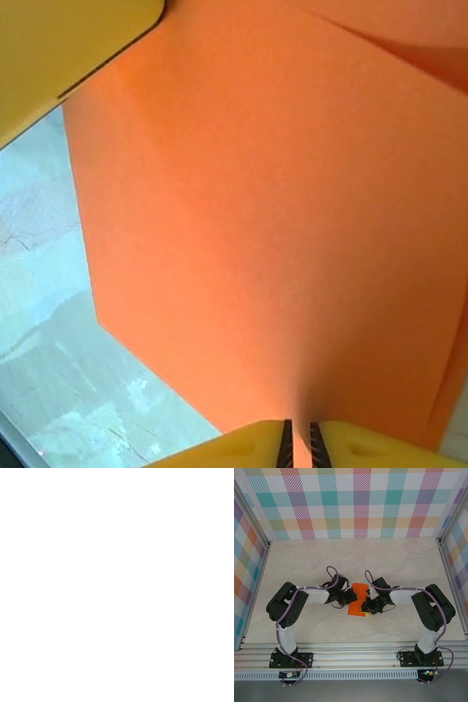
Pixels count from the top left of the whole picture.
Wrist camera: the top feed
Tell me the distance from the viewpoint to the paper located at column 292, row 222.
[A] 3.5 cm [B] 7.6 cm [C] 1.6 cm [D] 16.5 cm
[B]

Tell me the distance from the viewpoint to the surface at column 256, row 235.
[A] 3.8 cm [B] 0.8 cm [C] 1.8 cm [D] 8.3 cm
[D]

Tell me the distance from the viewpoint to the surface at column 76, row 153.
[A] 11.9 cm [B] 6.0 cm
[A]

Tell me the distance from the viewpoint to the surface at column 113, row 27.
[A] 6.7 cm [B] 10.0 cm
[A]

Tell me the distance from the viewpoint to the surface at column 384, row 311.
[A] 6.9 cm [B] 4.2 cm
[A]

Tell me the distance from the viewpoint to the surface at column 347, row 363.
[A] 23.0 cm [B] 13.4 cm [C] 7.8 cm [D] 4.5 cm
[C]

